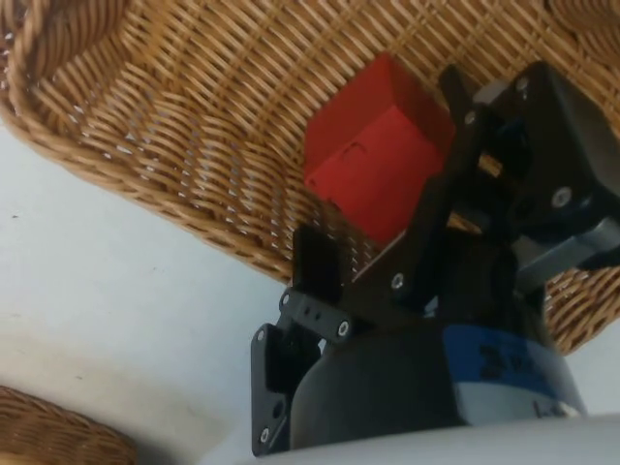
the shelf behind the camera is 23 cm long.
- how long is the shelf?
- 23 cm
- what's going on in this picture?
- a black robot gripper is reaching over a woven wicker basket with a red block in it, on a white surface, with part of another basket in the bottom left corner.
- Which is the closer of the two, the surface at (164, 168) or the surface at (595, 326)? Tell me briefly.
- The surface at (164, 168).
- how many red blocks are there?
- there's one red block.
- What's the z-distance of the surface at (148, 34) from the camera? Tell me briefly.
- 25.5 cm from the camera.
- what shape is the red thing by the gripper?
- roughly a cube
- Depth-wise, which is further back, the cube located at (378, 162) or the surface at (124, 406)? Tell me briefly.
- The surface at (124, 406) is the farther one.
